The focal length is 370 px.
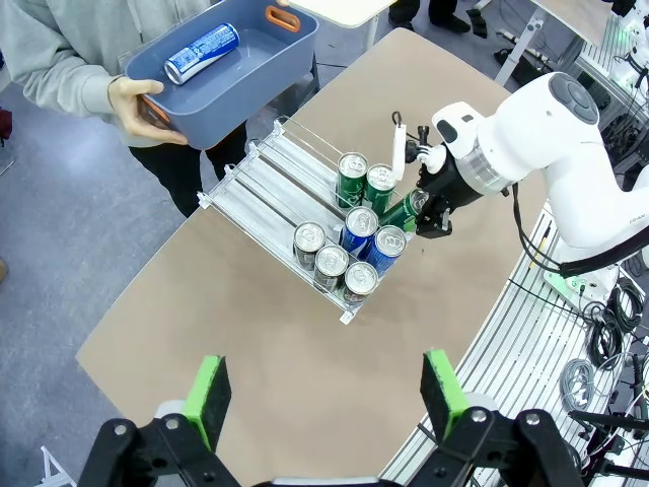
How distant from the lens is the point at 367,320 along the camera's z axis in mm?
661

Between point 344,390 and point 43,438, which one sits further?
point 43,438

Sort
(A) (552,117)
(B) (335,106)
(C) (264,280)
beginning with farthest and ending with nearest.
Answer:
1. (B) (335,106)
2. (C) (264,280)
3. (A) (552,117)

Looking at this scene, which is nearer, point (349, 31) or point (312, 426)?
point (312, 426)

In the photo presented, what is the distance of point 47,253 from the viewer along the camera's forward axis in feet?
4.96

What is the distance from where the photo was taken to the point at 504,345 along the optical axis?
791mm

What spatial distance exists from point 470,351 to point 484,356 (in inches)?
1.62

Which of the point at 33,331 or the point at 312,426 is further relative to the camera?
the point at 33,331

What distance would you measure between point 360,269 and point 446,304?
230 millimetres

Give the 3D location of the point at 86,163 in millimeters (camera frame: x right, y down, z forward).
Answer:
(-1331, -461, 1690)

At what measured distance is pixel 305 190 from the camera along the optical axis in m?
0.73

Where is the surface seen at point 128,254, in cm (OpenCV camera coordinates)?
(-93.5, 3.5, 155.5)

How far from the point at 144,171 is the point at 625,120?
3.02 m

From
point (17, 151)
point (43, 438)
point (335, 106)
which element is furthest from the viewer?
point (17, 151)

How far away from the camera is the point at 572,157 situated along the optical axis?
1.088 feet

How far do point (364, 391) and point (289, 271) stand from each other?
0.857ft

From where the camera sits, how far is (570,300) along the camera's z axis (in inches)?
32.03

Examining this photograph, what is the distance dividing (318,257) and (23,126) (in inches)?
98.63

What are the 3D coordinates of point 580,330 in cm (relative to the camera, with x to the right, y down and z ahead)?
(69.8, 22.9, 81.3)

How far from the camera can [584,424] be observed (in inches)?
27.78

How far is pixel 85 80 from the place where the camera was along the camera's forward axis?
0.45m

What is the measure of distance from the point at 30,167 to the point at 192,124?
2.00 m

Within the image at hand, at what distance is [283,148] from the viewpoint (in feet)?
2.48
